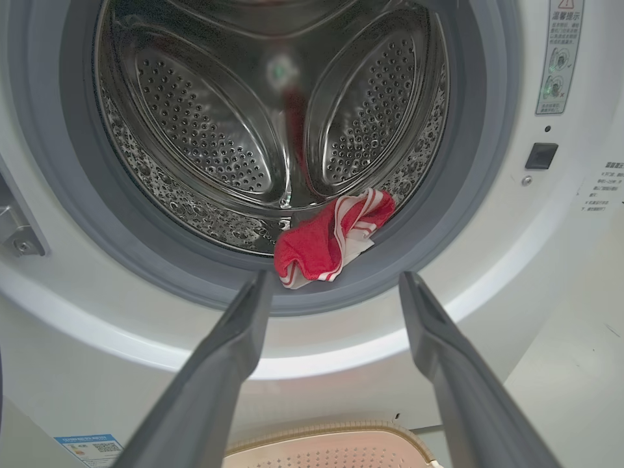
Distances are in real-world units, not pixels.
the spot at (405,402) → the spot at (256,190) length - 442mm
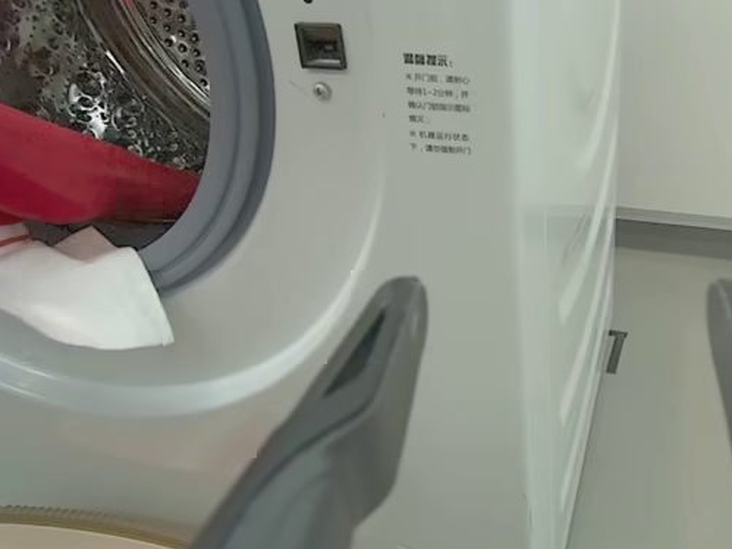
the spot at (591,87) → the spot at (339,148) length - 206mm
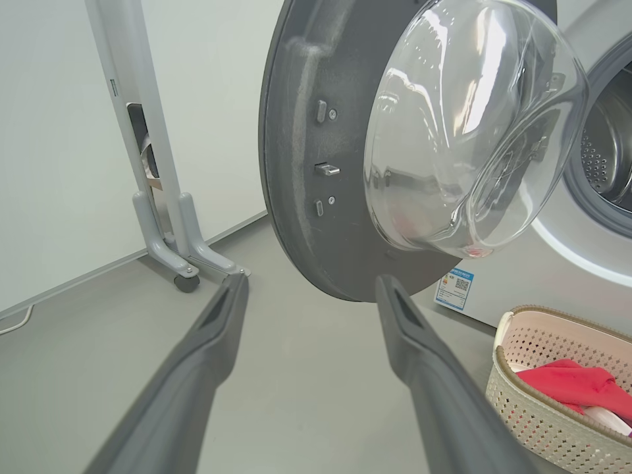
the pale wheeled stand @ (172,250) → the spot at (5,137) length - 429mm
